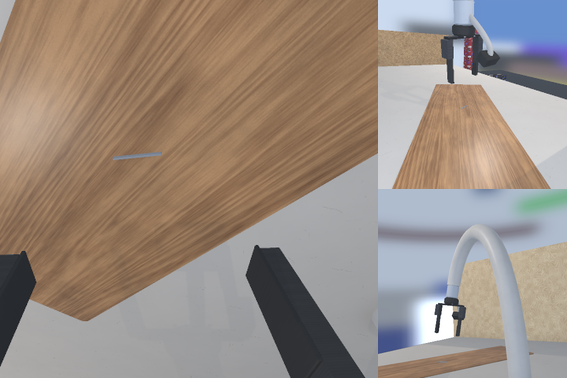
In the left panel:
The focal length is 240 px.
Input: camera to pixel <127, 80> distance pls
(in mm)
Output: Maybe 149 mm.
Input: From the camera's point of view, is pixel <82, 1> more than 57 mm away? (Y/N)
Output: Y
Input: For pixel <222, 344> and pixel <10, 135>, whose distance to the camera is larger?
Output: Probably pixel <222, 344>.
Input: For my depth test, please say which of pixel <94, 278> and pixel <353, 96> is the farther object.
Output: I'd go with pixel <94, 278>.
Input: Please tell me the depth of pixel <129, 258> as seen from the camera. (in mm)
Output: About 264 mm from the camera.
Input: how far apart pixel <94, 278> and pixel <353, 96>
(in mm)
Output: They're about 301 mm apart.
